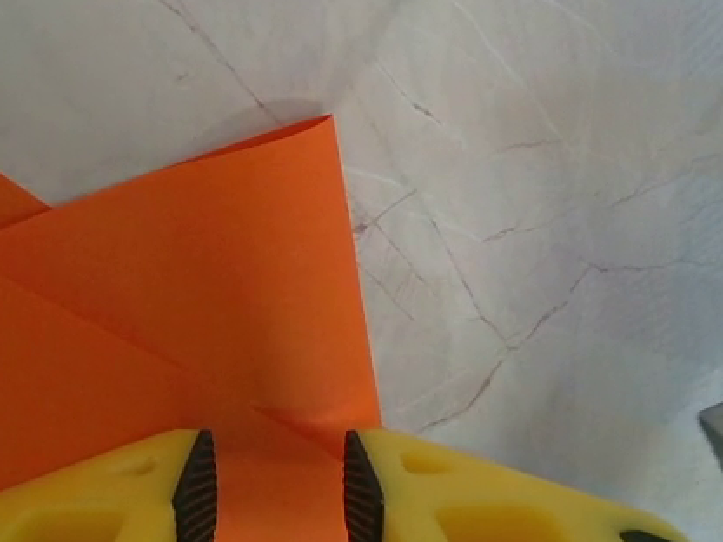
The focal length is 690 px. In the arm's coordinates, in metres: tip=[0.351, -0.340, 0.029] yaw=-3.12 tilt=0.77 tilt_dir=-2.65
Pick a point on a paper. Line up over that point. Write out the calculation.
Paper: at (126, 290)
Going straight down, the gripper lands at: (252, 449)
Error right in the image ~ -0.018 m
Error up in the image ~ 0.026 m
Image right, in the arm's axes = (cos(yaw), sin(yaw)) = (cos(-3.12), sin(-3.12)) = (-1.000, -0.022)
Image up, in the arm's axes = (-sin(yaw), cos(yaw)) = (0.022, -1.000)
Move = error right * image right + error up * image up = -0.018 * (-1.000, -0.022) + 0.026 * (0.022, -1.000) = (0.019, -0.026) m
New position = tip + move = (0.351, -0.340) + (0.019, -0.026) = (0.370, -0.366) m
Distance to move = sqrt(0.019**2 + (-0.026)**2) = 0.032 m
Already lined up (within 0.02 m)? 0.032 >= 0.02, so no
